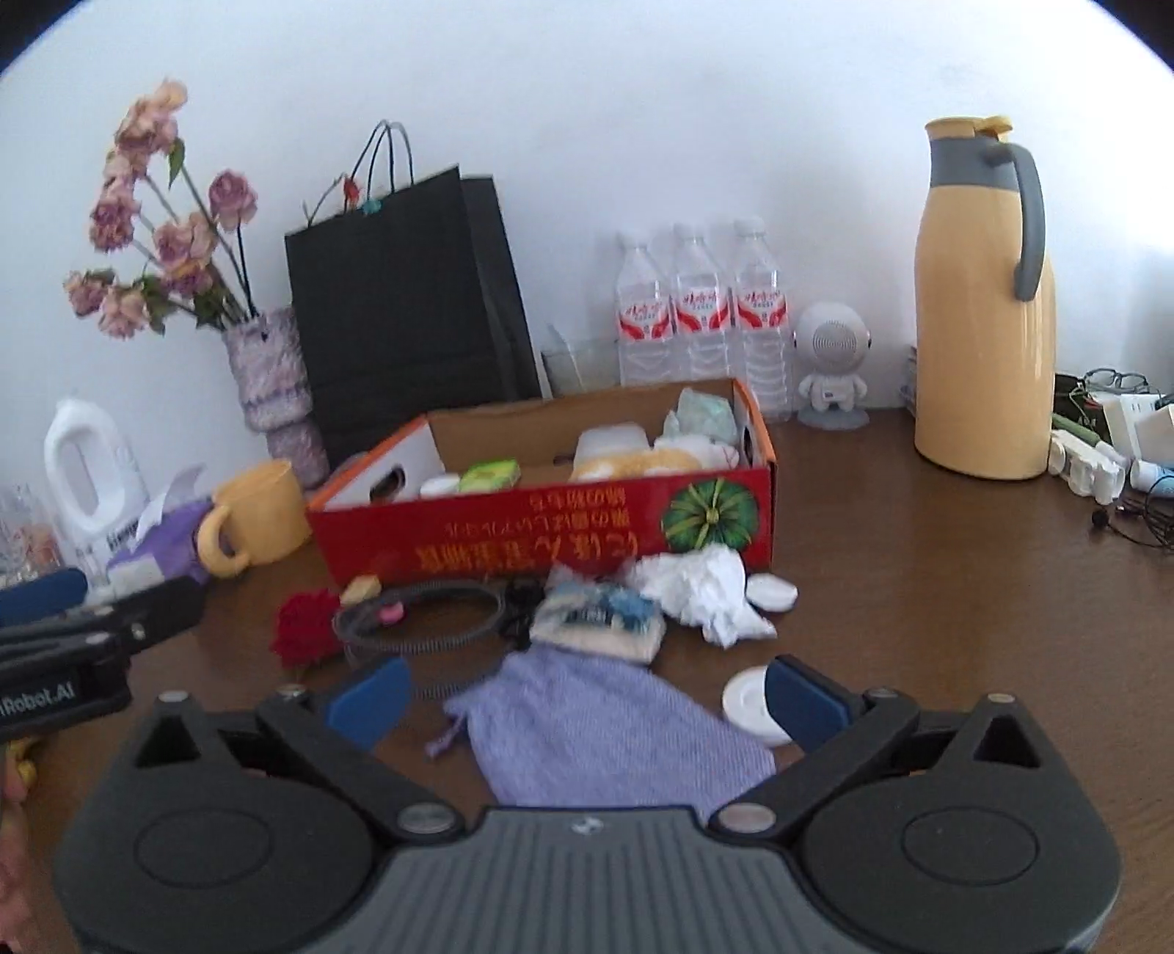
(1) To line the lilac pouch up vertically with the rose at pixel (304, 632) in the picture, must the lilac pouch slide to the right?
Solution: No.
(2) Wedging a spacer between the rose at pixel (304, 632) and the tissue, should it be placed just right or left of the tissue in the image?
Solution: Left.
